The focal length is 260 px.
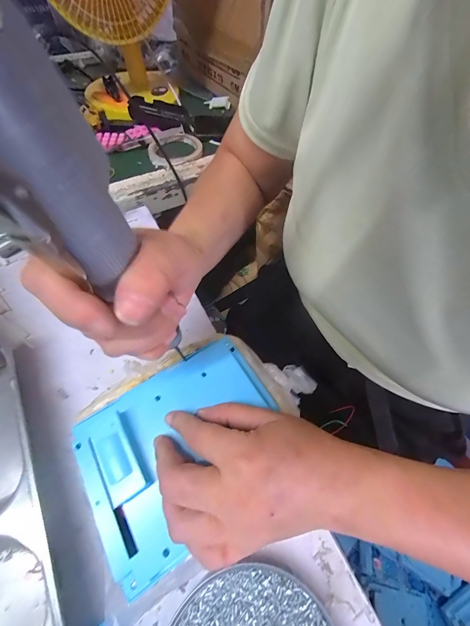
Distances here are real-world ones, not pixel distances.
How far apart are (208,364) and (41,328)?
22.7 cm

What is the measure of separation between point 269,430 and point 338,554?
0.15 m

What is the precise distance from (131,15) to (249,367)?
1.969 ft

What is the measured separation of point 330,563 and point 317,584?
0.061 feet

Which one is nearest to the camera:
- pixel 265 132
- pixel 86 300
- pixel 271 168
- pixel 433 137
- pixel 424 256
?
pixel 86 300

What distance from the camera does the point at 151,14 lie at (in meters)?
0.43

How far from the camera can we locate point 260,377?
0.25 m

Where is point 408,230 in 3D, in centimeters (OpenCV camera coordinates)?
(11.2, -5.3, 16.5)

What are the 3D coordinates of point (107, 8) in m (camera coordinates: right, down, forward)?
(-0.202, -0.481, 0.405)

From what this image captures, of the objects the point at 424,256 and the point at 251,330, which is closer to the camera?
the point at 424,256

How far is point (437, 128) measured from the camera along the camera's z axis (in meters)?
0.14

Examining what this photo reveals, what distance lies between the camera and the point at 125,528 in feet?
0.59

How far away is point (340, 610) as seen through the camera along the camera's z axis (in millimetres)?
205

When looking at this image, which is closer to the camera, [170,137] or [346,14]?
[346,14]

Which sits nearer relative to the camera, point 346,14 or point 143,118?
point 346,14

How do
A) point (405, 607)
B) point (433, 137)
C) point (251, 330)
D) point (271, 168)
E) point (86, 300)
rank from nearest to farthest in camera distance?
point (86, 300) → point (433, 137) → point (271, 168) → point (251, 330) → point (405, 607)

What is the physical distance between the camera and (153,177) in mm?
435

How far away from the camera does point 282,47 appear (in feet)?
0.62

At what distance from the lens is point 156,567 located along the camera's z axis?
0.17 meters

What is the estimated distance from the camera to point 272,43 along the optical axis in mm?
192

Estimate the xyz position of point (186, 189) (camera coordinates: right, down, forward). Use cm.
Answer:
(-8.4, -21.3, 44.2)

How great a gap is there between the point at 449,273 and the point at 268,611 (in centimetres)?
27.9

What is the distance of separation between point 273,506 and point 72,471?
20.1 cm
